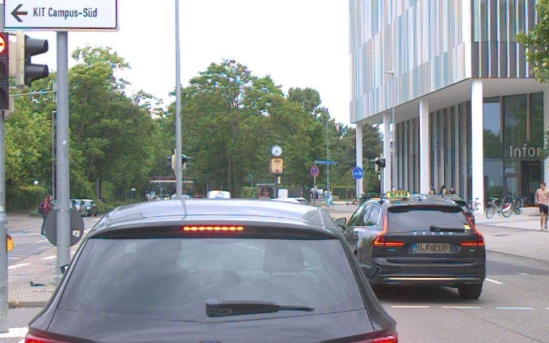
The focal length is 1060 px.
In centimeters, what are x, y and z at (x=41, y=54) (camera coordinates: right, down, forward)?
(-257, -123, 1176)

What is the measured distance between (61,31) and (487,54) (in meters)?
53.3

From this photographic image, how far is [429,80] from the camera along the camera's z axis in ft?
249

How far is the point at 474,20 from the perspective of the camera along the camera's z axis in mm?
67057

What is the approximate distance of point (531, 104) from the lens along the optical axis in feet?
255

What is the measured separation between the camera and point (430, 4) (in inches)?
2969

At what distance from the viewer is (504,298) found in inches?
627

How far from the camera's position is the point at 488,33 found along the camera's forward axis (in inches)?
2615

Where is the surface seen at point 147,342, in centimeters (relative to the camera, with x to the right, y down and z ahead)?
(-48, 62, 405)

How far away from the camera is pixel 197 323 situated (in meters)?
4.13

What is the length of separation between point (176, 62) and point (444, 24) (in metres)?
33.6

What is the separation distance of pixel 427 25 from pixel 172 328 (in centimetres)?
7375

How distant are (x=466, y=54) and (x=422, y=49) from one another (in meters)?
11.6

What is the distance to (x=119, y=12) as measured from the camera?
52.7ft

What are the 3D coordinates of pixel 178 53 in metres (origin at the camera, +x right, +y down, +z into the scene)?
(-3.84, -4.47, 42.46)

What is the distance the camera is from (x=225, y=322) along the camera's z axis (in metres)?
4.03
